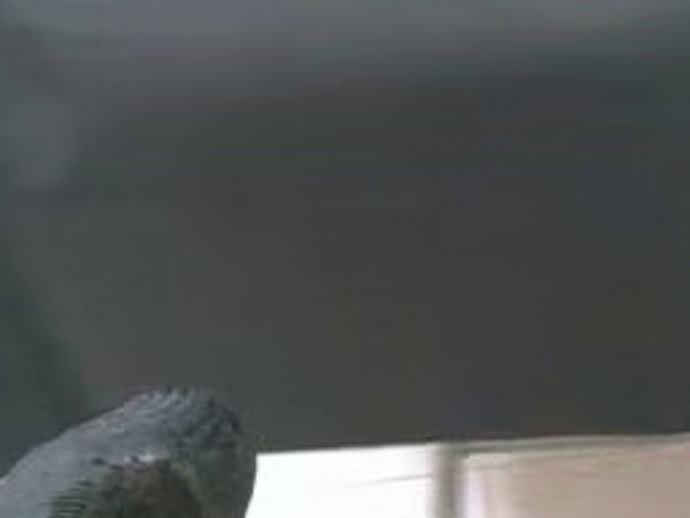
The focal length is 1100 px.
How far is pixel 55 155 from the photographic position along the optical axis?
0.23 metres

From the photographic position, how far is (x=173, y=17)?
0.22 metres

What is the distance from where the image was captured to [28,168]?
0.24 metres

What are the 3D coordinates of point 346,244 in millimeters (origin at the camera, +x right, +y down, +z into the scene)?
(1, -3, 235)

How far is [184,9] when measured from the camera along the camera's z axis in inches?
8.83

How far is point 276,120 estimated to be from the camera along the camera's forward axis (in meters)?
0.22

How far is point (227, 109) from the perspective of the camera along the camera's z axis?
0.22 m

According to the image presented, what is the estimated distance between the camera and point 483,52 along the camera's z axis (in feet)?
0.69

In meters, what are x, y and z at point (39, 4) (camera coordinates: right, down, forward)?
(-0.060, -0.051, 0.232)

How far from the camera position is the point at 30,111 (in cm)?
23.0

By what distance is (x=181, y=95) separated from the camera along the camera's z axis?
0.22 metres

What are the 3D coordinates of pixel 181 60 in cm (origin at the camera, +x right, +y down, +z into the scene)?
(-3.1, -3.9, 22.3)
